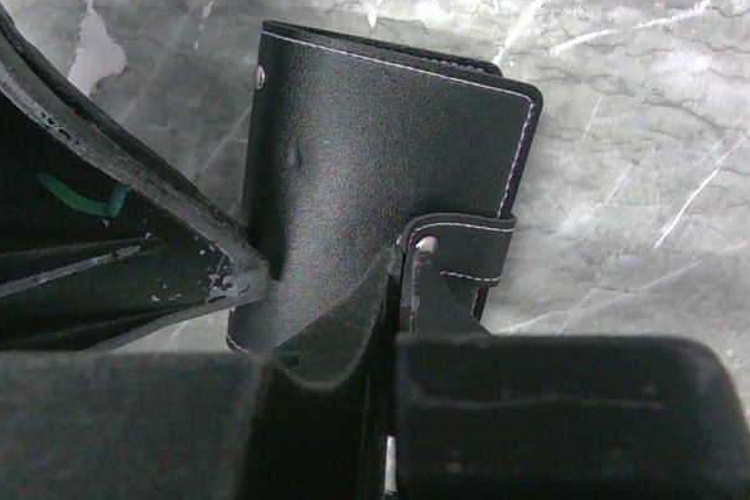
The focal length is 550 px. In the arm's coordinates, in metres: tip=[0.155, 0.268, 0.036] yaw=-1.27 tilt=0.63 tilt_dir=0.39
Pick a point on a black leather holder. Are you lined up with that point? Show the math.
Black leather holder: pixel (391, 127)
Spot straight below the gripper: (418, 229)
Error right in the image ≈ -0.006 m
Error up in the image ≈ 0.035 m
Image right, in the arm's axes = (cos(yaw), sin(yaw)) = (cos(-1.27), sin(-1.27)) = (0.296, -0.955)
Image up, in the arm's axes = (-sin(yaw), cos(yaw)) = (0.955, 0.296)
Move = error right * image right + error up * image up = -0.006 * (0.296, -0.955) + 0.035 * (0.955, 0.296) = (0.032, 0.016) m
New position = tip + move = (0.155, 0.268) + (0.032, 0.016) = (0.187, 0.284) m
Length of the move = sqrt(0.032^2 + 0.016^2) = 0.036 m
Lined up (within 0.02 m)? 0.036 >= 0.02, so no
